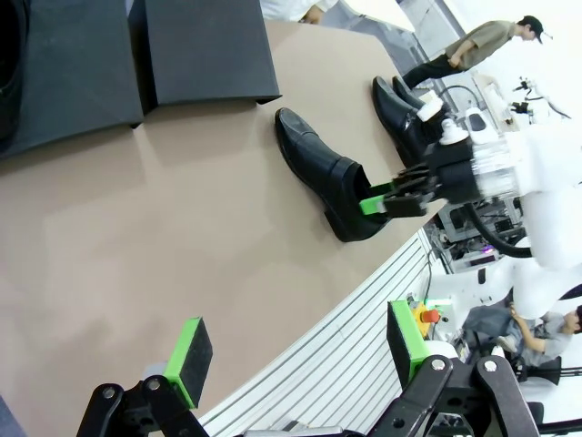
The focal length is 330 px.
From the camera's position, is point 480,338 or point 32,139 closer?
point 32,139

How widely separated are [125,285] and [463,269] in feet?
9.304

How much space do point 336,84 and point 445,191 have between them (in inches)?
17.16

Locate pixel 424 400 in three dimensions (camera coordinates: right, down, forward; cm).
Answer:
(3.8, 5.0, 8.0)

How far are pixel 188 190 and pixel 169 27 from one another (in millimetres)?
233

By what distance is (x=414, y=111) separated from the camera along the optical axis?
782 mm

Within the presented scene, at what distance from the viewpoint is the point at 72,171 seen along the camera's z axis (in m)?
0.344

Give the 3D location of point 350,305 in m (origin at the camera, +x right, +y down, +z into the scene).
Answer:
(0.142, 0.195, 0.771)

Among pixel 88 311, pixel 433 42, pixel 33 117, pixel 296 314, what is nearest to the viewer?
pixel 33 117

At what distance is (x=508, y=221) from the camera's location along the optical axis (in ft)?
7.137

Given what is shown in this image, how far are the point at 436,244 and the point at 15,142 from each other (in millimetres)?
2743

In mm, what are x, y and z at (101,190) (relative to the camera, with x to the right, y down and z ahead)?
(-237, -42, 365)

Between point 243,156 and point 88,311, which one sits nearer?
point 88,311

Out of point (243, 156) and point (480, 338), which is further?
point (480, 338)

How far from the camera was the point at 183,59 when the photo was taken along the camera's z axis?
39.4 cm

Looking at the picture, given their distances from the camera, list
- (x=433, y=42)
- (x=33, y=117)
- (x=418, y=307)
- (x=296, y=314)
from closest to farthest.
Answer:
(x=33, y=117) → (x=296, y=314) → (x=418, y=307) → (x=433, y=42)

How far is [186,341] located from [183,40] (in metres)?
0.420

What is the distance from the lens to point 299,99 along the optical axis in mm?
637

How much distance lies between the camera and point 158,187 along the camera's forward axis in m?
0.415

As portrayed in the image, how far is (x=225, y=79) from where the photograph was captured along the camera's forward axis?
442 mm

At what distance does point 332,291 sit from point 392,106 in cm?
51.4

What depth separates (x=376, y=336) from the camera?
796mm

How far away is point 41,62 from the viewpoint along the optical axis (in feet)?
0.862
